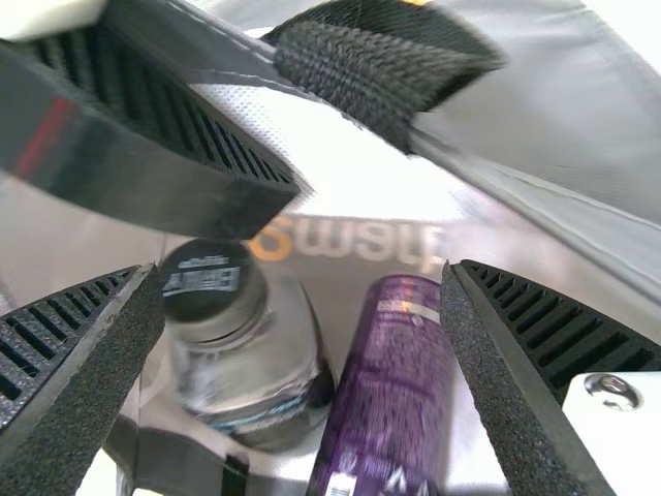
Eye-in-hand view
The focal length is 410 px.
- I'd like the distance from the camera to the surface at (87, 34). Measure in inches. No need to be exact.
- Maybe 3 inches.
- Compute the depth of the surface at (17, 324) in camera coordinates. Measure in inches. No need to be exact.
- Depth: 3 inches.
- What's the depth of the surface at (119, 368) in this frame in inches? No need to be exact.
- It's about 4 inches away.
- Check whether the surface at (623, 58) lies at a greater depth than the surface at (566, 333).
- yes
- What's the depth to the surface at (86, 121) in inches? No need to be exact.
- About 3 inches from the camera.
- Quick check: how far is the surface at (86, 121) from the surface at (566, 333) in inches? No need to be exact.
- 4 inches
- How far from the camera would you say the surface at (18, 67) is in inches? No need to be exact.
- About 3 inches from the camera.
